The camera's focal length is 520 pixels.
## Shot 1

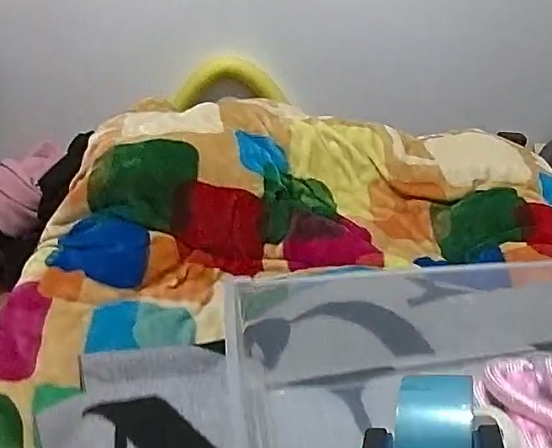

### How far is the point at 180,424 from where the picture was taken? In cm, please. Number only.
28.2

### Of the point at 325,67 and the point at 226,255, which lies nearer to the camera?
point at 226,255

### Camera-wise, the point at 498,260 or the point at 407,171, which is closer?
point at 498,260

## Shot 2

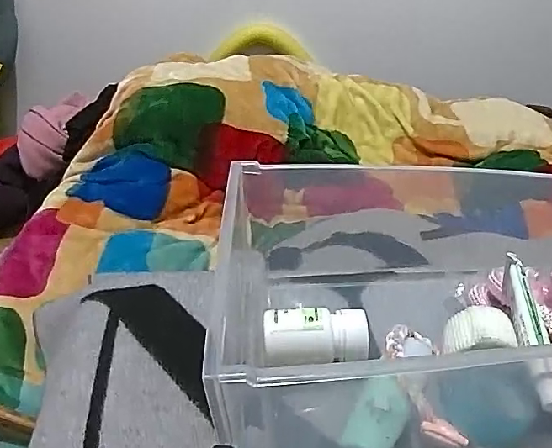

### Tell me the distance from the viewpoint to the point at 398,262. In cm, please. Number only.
31.4

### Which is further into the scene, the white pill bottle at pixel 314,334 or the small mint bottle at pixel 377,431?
white pill bottle

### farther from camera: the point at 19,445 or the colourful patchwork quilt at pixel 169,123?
colourful patchwork quilt at pixel 169,123

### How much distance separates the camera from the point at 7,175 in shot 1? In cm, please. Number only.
87.5

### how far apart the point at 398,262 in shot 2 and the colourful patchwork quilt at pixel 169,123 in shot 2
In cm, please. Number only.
47.7

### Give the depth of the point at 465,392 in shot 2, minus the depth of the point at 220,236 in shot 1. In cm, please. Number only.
-55.4

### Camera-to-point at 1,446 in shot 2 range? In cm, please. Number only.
35.7

